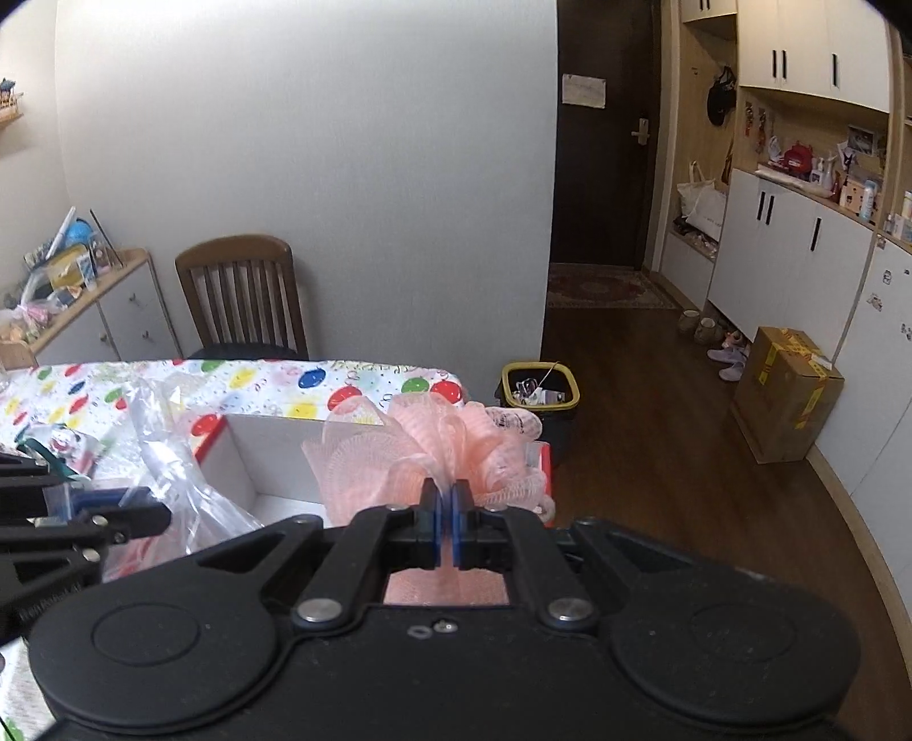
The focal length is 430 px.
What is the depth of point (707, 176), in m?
2.15
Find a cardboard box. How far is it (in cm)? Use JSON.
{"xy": [790, 387], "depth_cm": 112.7}
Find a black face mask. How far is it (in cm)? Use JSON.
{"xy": [723, 93], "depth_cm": 174.6}
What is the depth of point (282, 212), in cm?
108.7
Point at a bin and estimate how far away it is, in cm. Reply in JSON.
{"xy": [556, 418], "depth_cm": 123.7}
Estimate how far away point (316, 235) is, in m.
1.14
